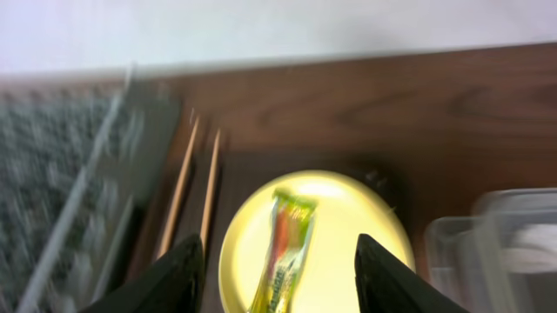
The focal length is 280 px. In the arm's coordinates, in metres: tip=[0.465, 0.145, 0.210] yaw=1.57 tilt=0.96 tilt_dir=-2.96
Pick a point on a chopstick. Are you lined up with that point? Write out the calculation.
Chopstick: pixel (178, 191)
Where the gripper would land if lowered straight down: (330, 293)
Offset right in the image: about -0.178 m
Offset up in the image: about 0.116 m
Image right, in the arm's axes = (cos(yaw), sin(yaw)) = (cos(1.57), sin(1.57)) = (0.001, 1.000)
Image up, in the arm's axes = (-sin(yaw), cos(yaw)) = (-1.000, 0.001)
Move = offset right * image right + offset up * image up = -0.178 * (0.001, 1.000) + 0.116 * (-1.000, 0.001) = (-0.116, -0.178) m
Goal = tip + move = (0.465, 0.145) + (-0.116, -0.178) = (0.349, -0.033) m
Length of the move = sqrt((-0.116)^2 + (-0.178)^2) = 0.212 m
Lined up (within 0.02 m)? 0.212 >= 0.02, so no
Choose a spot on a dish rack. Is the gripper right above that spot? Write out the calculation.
Dish rack: pixel (85, 139)
Where the gripper would land if lowered straight down: (330, 293)
Offset right in the image: about -0.347 m
Offset up in the image: about 0.209 m
Image right, in the arm's axes = (cos(yaw), sin(yaw)) = (cos(1.57), sin(1.57)) = (0.001, 1.000)
Image up, in the arm's axes = (-sin(yaw), cos(yaw)) = (-1.000, 0.001)
Move = offset right * image right + offset up * image up = -0.347 * (0.001, 1.000) + 0.209 * (-1.000, 0.001) = (-0.209, -0.347) m
Goal = tip + move = (0.465, 0.145) + (-0.209, -0.347) = (0.256, -0.202) m
Length of the move = sqrt((-0.209)^2 + (-0.347)^2) = 0.405 m
Lined up (within 0.02 m)? 0.405 >= 0.02, so no
